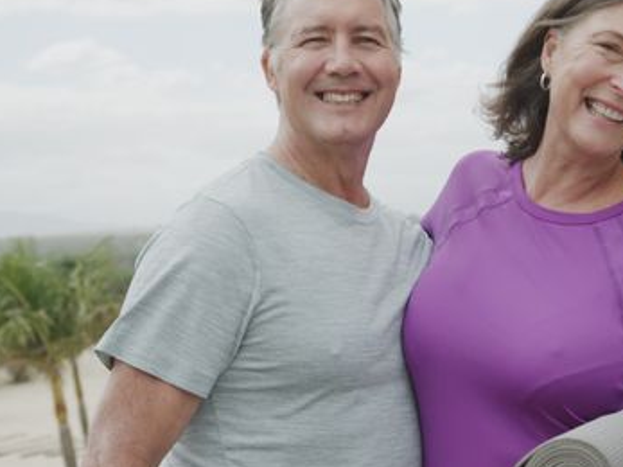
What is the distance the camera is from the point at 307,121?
246cm

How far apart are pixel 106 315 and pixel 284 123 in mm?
16897

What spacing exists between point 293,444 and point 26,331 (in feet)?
46.5

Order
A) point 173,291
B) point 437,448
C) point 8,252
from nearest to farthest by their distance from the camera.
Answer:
point 173,291 → point 437,448 → point 8,252

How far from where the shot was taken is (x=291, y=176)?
7.89 feet

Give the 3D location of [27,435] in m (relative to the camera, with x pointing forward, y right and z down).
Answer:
(30.88, -7.82, 5.57)

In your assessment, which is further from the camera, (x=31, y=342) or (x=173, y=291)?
(x=31, y=342)

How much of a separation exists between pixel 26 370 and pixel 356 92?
4034 cm

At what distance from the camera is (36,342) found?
16463 mm

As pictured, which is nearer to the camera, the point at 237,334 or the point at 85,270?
the point at 237,334

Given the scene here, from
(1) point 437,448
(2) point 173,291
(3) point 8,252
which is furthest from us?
(3) point 8,252

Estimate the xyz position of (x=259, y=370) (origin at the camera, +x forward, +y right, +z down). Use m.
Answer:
(2.20, -0.10, 0.27)

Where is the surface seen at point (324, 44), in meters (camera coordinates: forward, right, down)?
(2.44, 0.03, -0.42)

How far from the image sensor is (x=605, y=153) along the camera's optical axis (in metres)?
2.43

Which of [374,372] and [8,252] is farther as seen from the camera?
[8,252]

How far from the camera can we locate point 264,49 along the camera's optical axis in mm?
2579

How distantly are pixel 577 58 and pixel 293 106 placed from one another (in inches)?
25.4

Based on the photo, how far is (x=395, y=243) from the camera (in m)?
2.53

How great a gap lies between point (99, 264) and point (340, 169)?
15.7 metres

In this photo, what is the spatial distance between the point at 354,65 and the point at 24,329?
14084 millimetres

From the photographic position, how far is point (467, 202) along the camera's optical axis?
107 inches

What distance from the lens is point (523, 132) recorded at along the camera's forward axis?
2899 millimetres

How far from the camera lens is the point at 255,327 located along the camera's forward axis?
218 cm
